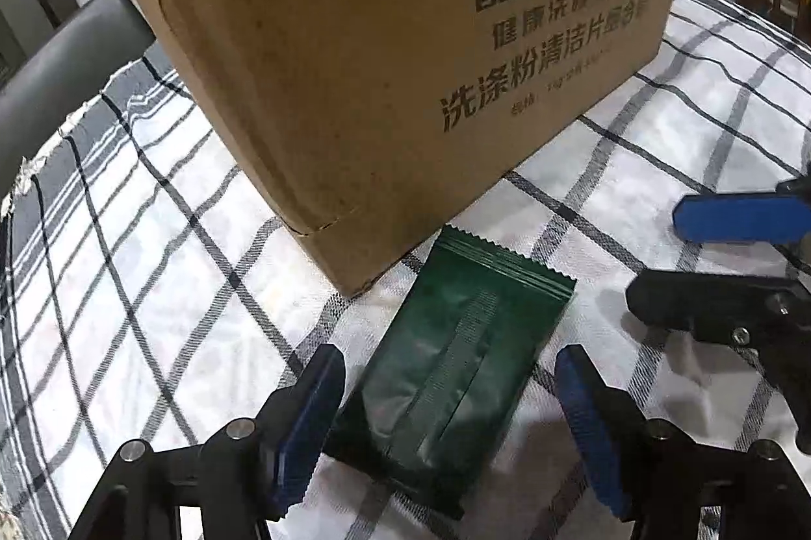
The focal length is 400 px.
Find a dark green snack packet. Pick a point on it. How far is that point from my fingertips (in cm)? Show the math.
Where the fingertips would meet: pixel (449, 353), depth ≈ 13.1 cm
Dark green snack packet: pixel (455, 373), depth ≈ 11.9 cm
Forward = object depth - fingertip depth = 11.9 - 13.1 = -1.2 cm
Right of the fingertips ≈ 0.2 cm
Down from the fingertips ≈ 0.4 cm
Total distance = √(forward² + right² + down²) = √((-1.2)² + 0.2² + 0.4²) = 1.3 cm
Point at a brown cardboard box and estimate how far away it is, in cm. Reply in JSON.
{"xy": [403, 29], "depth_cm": 8.0}
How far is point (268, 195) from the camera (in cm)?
9.1
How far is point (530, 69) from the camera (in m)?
0.12
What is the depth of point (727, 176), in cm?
16.1
